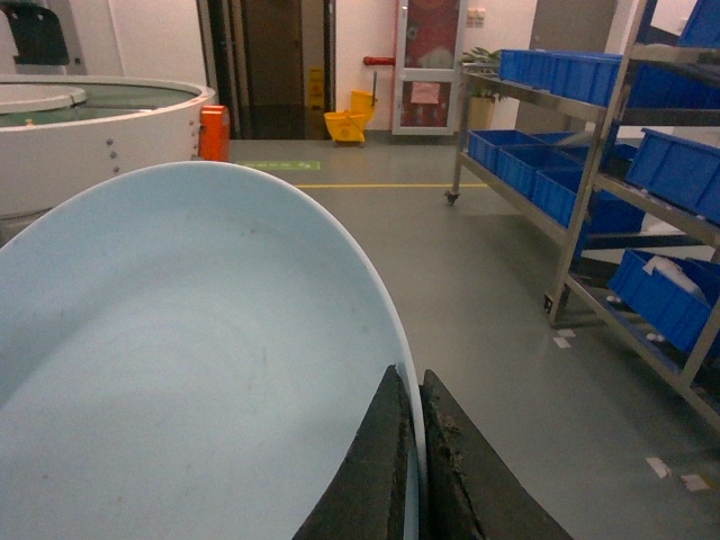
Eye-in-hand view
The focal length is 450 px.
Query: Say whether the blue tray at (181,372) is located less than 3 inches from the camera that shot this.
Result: nope
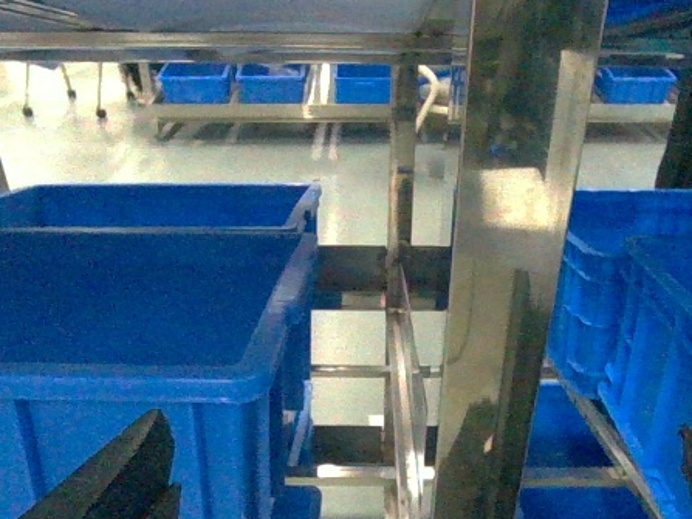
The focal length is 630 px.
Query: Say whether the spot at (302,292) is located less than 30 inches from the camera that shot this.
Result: yep
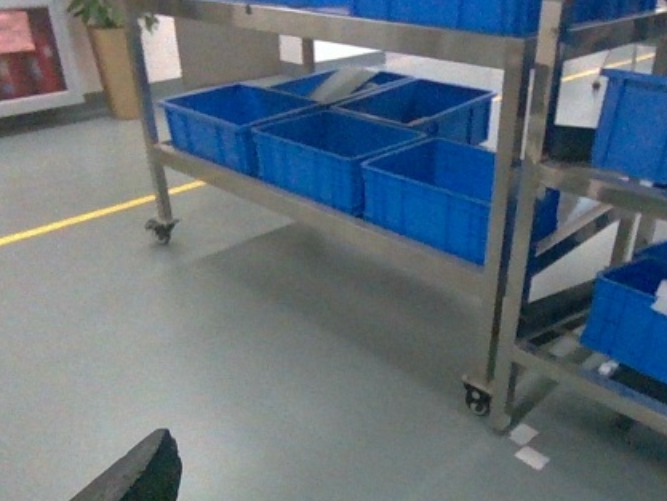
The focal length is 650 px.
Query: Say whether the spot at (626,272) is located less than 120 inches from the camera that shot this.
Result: yep
